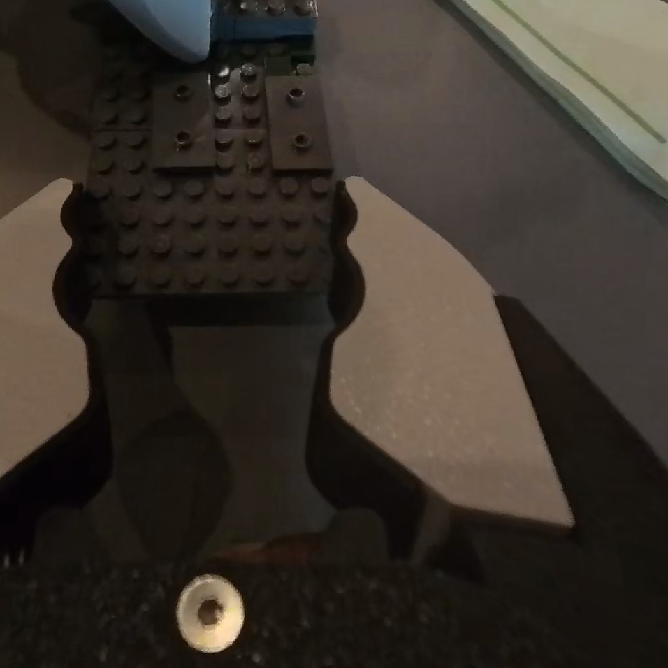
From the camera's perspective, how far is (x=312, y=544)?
0.148 m

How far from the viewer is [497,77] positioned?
183 mm

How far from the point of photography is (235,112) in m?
0.144

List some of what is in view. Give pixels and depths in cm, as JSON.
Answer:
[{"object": "raised grey brick", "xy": [272, 3], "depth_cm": 14.6}, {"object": "dark grey studded lego plate", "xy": [207, 232], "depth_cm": 13.4}]

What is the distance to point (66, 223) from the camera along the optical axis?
10.0 cm

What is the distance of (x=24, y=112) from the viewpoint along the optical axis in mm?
142

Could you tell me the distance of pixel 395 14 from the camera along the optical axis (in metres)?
0.177

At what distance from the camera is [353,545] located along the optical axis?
2.56 inches

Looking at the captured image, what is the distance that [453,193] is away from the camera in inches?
6.78

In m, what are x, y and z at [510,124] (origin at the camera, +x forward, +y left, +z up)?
(0.181, -0.053, 0.067)
